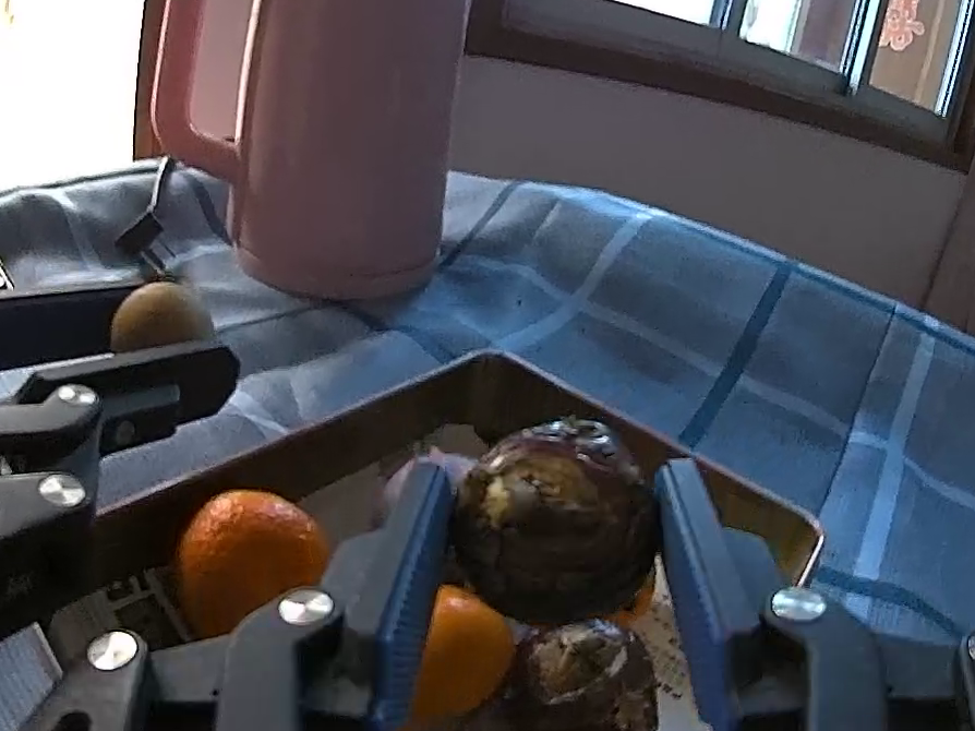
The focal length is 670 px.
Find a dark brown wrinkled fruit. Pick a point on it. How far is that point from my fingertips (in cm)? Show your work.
Where the fingertips would meet: pixel (552, 493), depth ≈ 12.9 cm
Dark brown wrinkled fruit: pixel (557, 510), depth ≈ 10.7 cm
Forward = object depth - fingertip depth = 10.7 - 12.9 = -2.2 cm
Right of the fingertips ≈ 0.1 cm
Down from the fingertips ≈ -0.3 cm
Straight-line distance = √(forward² + right² + down²) = √((-2.2)² + 0.1² + (-0.3)²) = 2.2 cm
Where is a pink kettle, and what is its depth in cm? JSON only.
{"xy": [334, 165], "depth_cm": 34.9}
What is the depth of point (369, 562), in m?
0.088
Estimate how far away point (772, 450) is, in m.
0.313
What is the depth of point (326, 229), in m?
0.360
